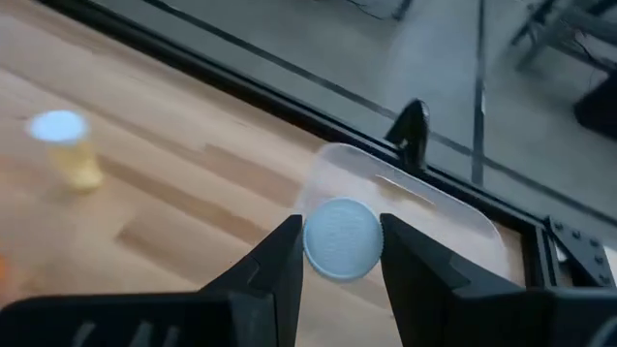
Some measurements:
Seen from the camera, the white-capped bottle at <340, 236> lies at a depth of 10 cm.
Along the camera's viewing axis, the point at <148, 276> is 21 cm out.
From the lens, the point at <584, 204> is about 190 cm away.
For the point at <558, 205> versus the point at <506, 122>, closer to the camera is the point at <558, 205>.
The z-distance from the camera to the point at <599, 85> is 243 cm.
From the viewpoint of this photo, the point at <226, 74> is 34 cm away.
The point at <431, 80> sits 220 cm from the camera.
